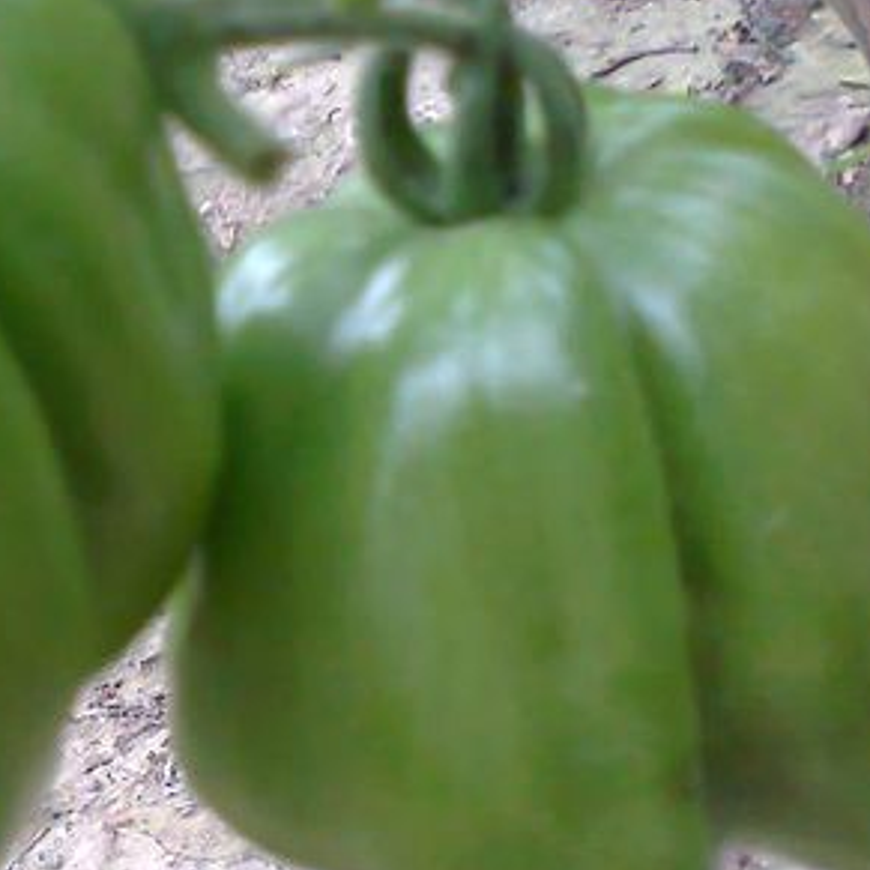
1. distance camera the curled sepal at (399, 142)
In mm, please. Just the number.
264
